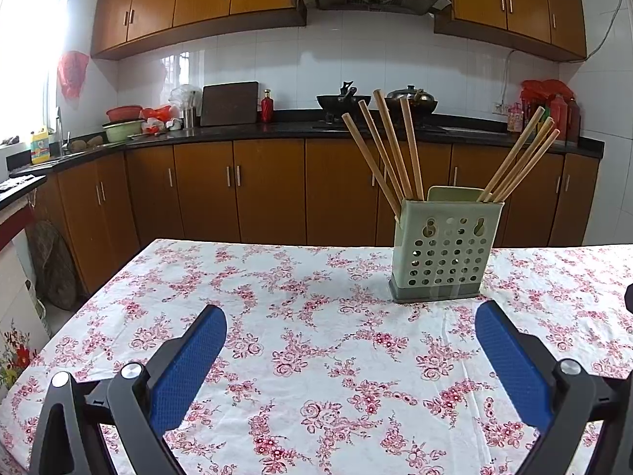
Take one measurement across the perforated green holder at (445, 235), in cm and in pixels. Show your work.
Actual size ≈ 15.6 cm
Opposite edges: (439, 299), (453, 187)
Size in pixels = sqrt((453 - 439)^2 + (299 - 187)^2) = 113 px
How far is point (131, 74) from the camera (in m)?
1.757
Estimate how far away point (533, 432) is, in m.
0.181
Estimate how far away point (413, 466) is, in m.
0.171
